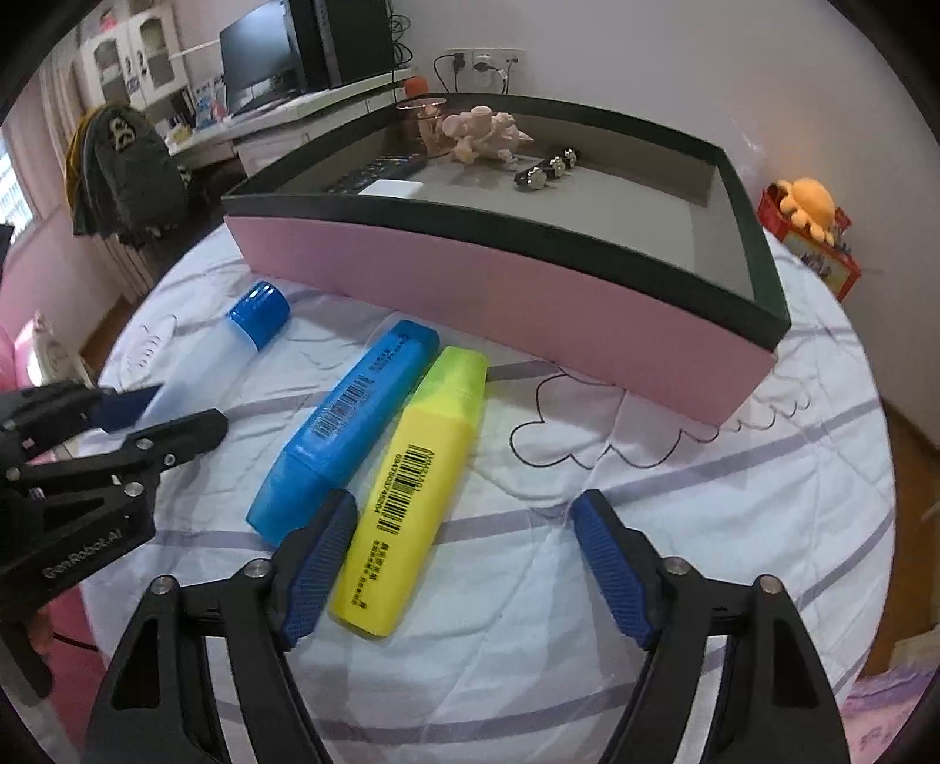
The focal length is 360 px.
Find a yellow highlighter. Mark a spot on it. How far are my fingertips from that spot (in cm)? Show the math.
Where the fingertips would meet: at (466, 502), depth: about 12.9 cm
Yellow highlighter: at (435, 434), depth: about 11.6 cm
Ahead = object depth - fingertip depth = 11.6 - 12.9 = -1.3 cm
Right of the fingertips: about -1.0 cm
Down from the fingertips: about -2.7 cm
Total distance = sqrt(ahead^2 + right^2 + down^2) = sqrt((-1.3)^2 + (-1.0)^2 + (-2.7)^2) = 3.2 cm
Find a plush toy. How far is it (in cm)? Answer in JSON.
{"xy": [481, 133], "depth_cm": 21.0}
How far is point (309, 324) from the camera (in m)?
0.164
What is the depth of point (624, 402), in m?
0.131
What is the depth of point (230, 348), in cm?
14.7
